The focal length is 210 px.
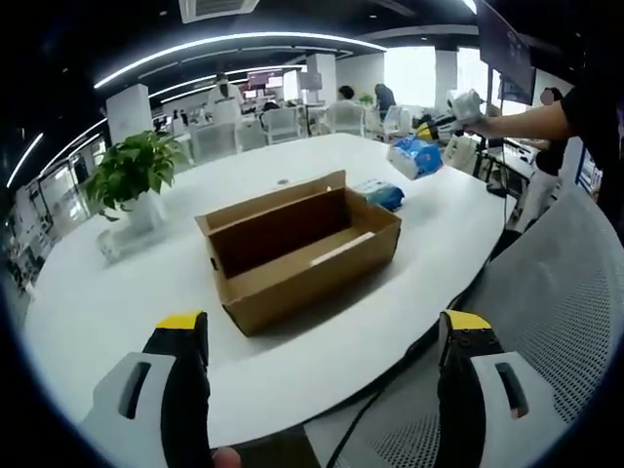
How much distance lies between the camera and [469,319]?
7.8 cm

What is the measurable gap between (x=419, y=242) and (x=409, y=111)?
4.920m

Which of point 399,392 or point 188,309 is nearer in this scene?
point 399,392

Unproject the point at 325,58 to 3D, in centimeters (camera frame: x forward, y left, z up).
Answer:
(497.4, -11.8, 537.1)

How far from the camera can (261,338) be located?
0.256m

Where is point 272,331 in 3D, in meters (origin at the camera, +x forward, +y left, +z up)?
(0.267, 0.071, -0.151)

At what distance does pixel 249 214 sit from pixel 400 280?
36.8 centimetres

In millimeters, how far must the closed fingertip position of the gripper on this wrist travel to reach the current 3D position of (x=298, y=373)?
166

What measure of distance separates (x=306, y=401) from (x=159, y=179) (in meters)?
0.565

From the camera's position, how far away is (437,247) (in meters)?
0.387

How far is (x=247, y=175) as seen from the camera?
29.78 inches

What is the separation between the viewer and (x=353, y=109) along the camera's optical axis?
2.664 m

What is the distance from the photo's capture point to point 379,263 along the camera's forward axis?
0.345 meters

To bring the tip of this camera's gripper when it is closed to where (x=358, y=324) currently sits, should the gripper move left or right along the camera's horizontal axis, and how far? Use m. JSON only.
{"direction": "right", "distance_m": 0.056}

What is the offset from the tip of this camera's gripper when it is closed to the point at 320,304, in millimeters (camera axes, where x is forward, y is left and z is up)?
(179, -1, -69)

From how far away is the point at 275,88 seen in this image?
297.6 cm

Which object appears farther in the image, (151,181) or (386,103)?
(386,103)

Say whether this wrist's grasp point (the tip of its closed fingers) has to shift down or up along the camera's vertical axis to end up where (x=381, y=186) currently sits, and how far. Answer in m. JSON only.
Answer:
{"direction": "up", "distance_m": 0.144}

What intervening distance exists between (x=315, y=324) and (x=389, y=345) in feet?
0.363

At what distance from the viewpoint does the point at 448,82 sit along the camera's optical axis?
10.871 feet

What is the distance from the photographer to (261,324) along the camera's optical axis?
0.842 feet

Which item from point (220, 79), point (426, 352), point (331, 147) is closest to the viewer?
point (426, 352)

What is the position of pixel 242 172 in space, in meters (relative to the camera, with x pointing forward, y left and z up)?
(0.805, 0.332, 0.230)

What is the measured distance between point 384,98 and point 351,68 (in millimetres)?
3389

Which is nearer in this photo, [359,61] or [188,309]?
[188,309]

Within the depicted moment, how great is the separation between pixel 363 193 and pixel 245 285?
30.9 centimetres

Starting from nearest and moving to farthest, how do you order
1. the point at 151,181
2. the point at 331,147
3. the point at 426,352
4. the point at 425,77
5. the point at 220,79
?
the point at 426,352 → the point at 151,181 → the point at 331,147 → the point at 220,79 → the point at 425,77
